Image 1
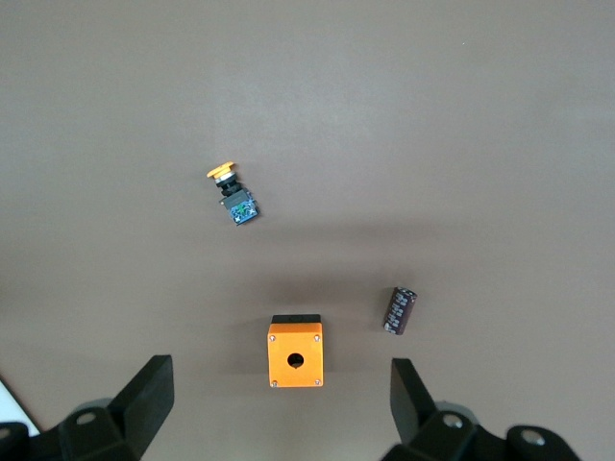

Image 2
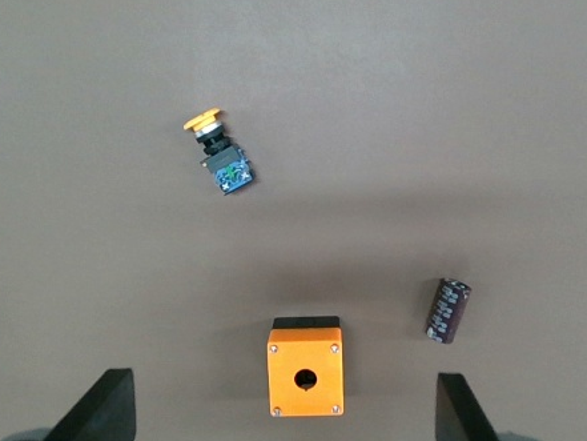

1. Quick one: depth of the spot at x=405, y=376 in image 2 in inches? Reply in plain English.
Looks like 22.2 inches.
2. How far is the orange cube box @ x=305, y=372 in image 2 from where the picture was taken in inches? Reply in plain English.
20.2 inches or so.
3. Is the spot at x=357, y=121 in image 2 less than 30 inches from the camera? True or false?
True.
